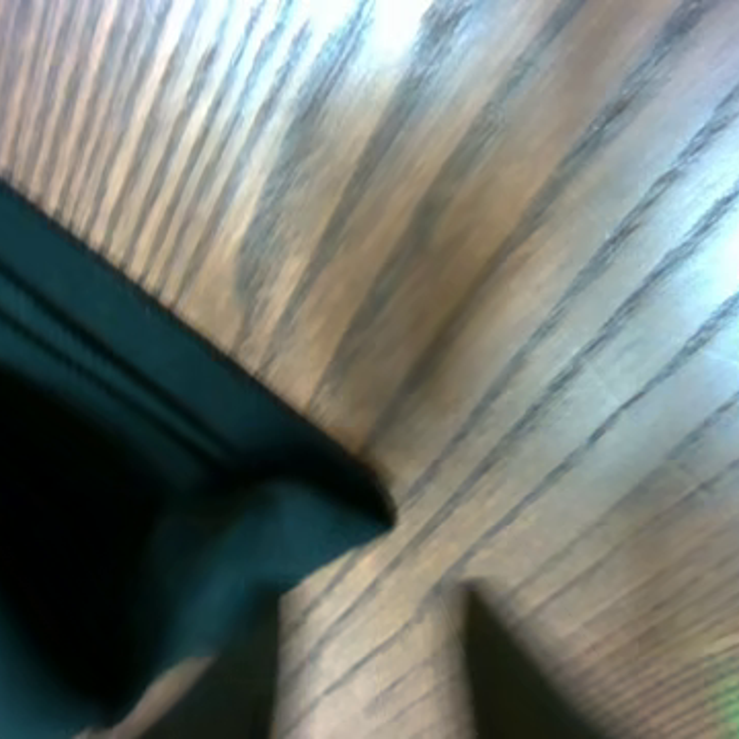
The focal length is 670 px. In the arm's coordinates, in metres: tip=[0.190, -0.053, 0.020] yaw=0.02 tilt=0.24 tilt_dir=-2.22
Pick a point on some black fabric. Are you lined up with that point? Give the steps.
Black fabric: at (31, 501)
Where the gripper would land: (395, 464)
Gap right in the picture ≈ -0.076 m
Gap up in the picture ≈ -0.020 m
Picture right, in the arm's axes = (cos(yaw), sin(yaw)) = (cos(0.02), sin(0.02)) = (1.000, 0.020)
Picture up, in the arm's axes = (-sin(yaw), cos(yaw)) = (-0.020, 1.000)
Move = gap right × picture right + gap up × picture up = -0.076 × (1.000, 0.020) + (-0.020) × (-0.020, 1.000) = (-0.076, -0.022) m
New position = tip + move = (0.190, -0.053) + (-0.076, -0.022) = (0.114, -0.075) m
Distance to move = √((-0.076)² + (-0.022)²) = 0.079 m
Lined up (within 0.02 m)? 0.079 ≥ 0.02, so no
